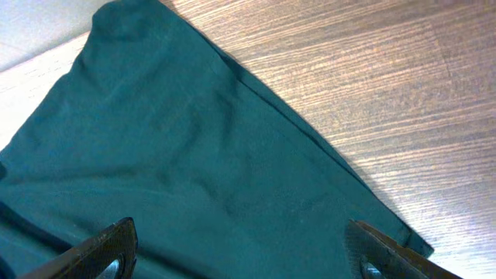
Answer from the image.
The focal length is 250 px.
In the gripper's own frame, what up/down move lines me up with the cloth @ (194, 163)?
Down by 7.1 centimetres.
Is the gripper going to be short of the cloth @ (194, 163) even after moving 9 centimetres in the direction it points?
Yes.
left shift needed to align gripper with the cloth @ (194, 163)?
Yes.
